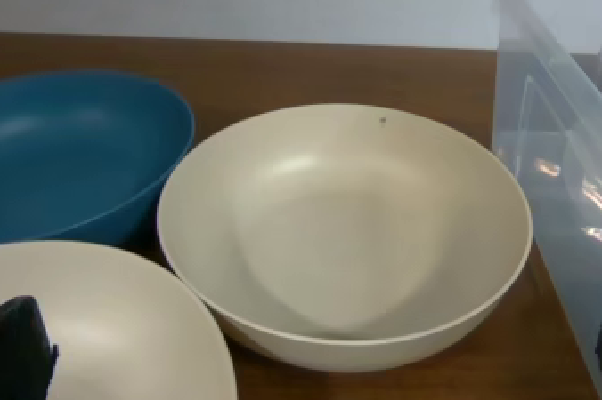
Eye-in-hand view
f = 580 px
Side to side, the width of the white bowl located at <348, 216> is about 18.8 centimetres.
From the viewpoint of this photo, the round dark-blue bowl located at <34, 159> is 43.0 centimetres away.
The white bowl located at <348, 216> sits 38.0 centimetres from the camera.
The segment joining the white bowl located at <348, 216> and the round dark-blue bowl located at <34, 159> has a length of 24.0 centimetres.
